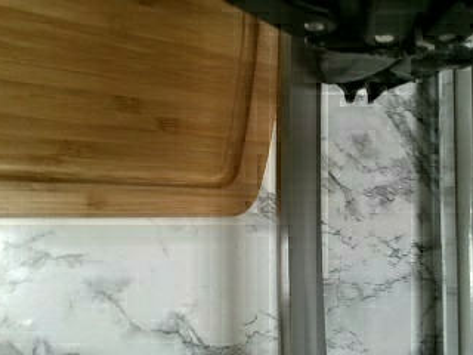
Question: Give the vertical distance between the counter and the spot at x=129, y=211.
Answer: Its height is 0.8 inches.

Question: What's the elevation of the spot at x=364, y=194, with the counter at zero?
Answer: Its height is 0.0 inches.

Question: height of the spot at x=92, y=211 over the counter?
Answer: Its height is 0.8 inches.

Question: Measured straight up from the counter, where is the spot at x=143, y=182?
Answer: It's 0.7 inches up.

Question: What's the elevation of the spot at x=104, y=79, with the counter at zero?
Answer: It's 0.8 inches up.

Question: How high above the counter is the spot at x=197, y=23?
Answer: It's 0.9 inches up.

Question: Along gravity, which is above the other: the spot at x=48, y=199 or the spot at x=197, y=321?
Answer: It's the spot at x=48, y=199.

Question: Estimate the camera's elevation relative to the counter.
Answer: It's 9.0 inches up.

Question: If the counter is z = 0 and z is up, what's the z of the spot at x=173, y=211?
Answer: Its height is 0.8 inches.

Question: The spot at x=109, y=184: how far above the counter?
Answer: It's 0.8 inches up.

